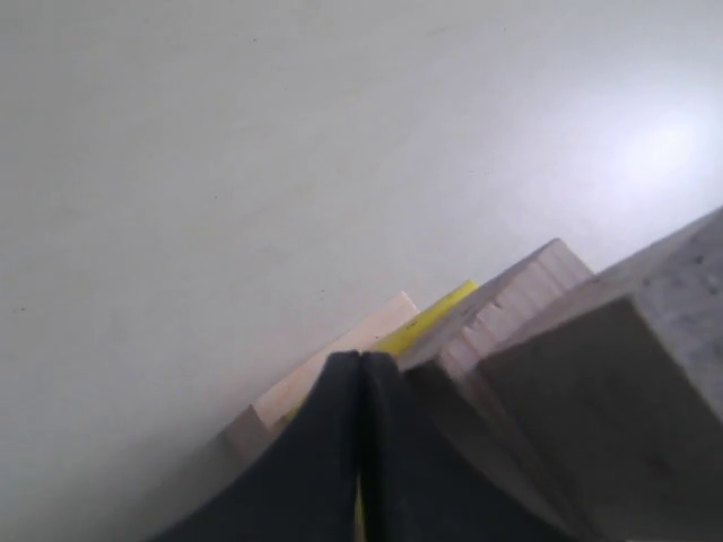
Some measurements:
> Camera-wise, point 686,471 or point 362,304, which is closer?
point 686,471
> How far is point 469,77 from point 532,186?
0.098 meters
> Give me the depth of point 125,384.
0.258 meters
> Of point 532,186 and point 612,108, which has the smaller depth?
point 532,186
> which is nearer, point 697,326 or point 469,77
point 697,326
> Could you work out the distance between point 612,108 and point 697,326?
0.444 meters
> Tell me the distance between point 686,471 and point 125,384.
0.235 meters
